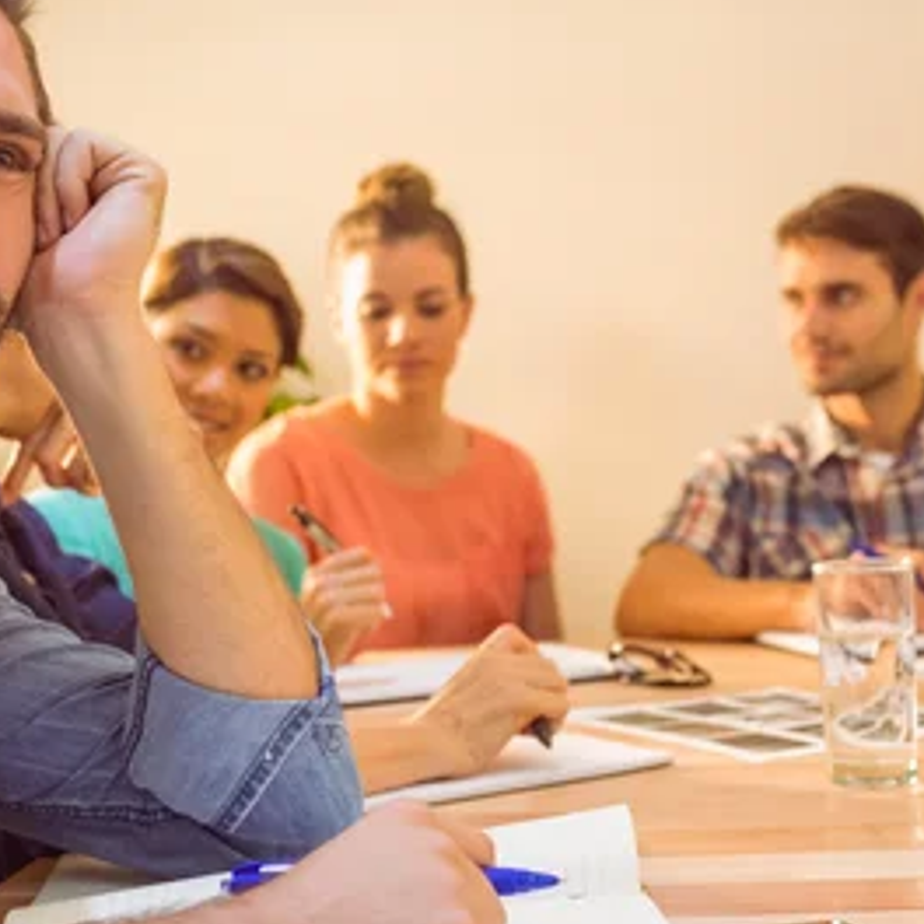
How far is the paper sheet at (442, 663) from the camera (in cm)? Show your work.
Edge pixels: (335, 683), (606, 655)
True span: about 31.6 cm
Span in pixels = sqrt((606 - 335)^2 + (683 - 655)^2) = 272 px
Focal length: about 1650 px
Depth = focal length * true span / span in pixels = 1650 * 31.6 / 272 = 191.7 cm
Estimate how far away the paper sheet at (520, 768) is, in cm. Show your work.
Edge pixels: (370, 800), (665, 751)
True span: about 23.9 cm
Span in pixels = sqrt((665 - 370)^2 + (800 - 751)^2) = 299 px
Depth = focal length * true span / span in pixels = 1650 * 23.9 / 299 = 131.9 cm
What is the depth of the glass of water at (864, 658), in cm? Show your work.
Edge pixels: (863, 557), (870, 787)
True span: about 17.5 cm
Span in pixels = sqrt((870 - 863)^2 + (787 - 557)^2) = 230 px
Depth = focal length * true span / span in pixels = 1650 * 17.5 / 230 = 125.5 cm
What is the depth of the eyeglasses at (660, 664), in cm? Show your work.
Edge pixels: (608, 658), (710, 674)
True span: about 11.6 cm
Span in pixels = sqrt((710 - 608)^2 + (674 - 658)^2) = 103 px
Depth = focal length * true span / span in pixels = 1650 * 11.6 / 103 = 185.8 cm
